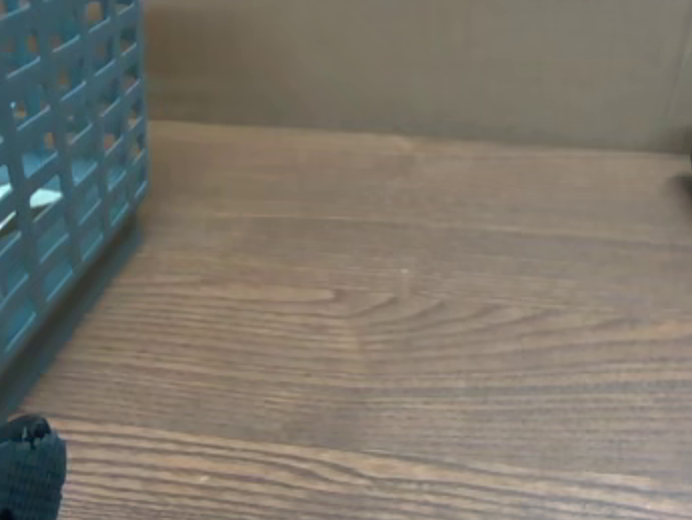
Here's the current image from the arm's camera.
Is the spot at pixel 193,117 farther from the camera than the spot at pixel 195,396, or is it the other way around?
the spot at pixel 193,117
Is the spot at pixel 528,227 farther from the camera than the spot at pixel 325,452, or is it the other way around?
the spot at pixel 528,227
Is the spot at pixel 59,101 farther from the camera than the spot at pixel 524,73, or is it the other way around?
the spot at pixel 524,73
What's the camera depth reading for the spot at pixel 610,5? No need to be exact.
53 cm
